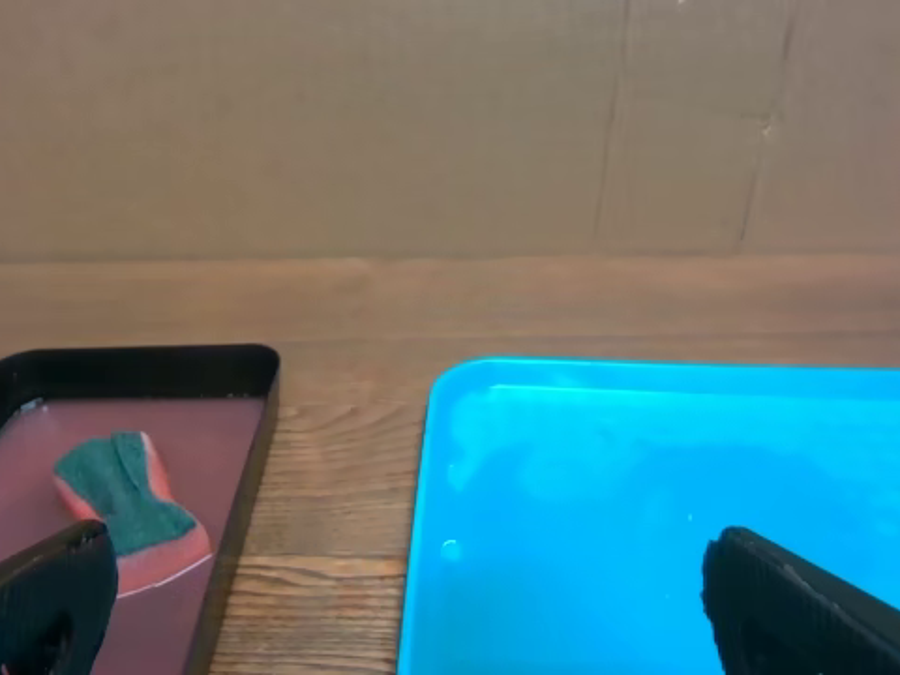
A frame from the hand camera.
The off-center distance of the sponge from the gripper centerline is 15.4 cm left.
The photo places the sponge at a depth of 30.5 cm.
